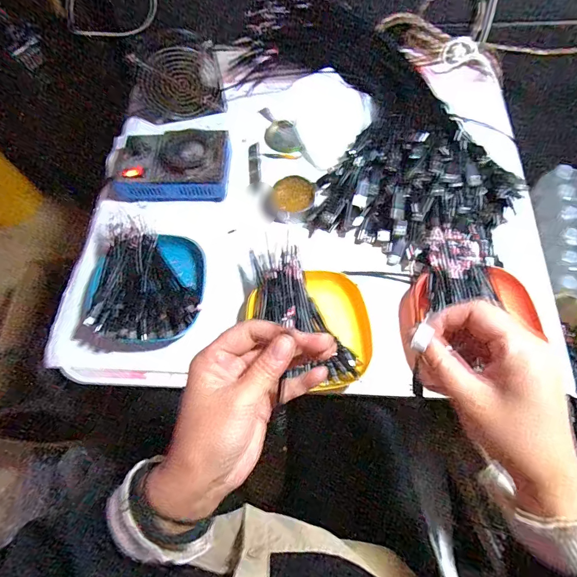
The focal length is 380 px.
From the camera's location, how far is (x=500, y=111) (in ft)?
1.983

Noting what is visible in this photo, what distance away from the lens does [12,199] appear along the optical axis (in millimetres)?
982

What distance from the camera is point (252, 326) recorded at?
0.280 metres

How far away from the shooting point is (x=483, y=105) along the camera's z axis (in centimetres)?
61.1

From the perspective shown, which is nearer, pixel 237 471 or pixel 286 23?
pixel 237 471

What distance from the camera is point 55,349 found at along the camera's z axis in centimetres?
46.0

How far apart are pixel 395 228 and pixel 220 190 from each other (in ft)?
0.808

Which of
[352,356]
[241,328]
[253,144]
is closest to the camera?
[241,328]

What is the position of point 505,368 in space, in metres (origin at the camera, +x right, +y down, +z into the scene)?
(0.133, 0.049, 0.231)

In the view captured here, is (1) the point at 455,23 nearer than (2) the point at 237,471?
No

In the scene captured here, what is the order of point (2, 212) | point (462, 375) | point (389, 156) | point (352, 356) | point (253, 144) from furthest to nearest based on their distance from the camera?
point (2, 212) > point (253, 144) > point (389, 156) > point (352, 356) > point (462, 375)

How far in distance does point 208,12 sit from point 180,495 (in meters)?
0.665

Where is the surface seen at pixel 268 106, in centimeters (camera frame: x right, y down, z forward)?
(-3.2, -29.0, 59.8)

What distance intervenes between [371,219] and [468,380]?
0.295 meters

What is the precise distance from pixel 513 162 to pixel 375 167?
0.734 feet

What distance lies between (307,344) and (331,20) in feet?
1.870

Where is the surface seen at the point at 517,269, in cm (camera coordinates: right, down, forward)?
(30.3, -2.5, 49.5)

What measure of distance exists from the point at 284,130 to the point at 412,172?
9.05 inches

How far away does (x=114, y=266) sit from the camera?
1.508 feet

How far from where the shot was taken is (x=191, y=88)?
56.7 cm

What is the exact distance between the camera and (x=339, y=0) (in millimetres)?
589

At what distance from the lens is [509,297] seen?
1.414 feet

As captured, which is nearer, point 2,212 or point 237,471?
point 237,471
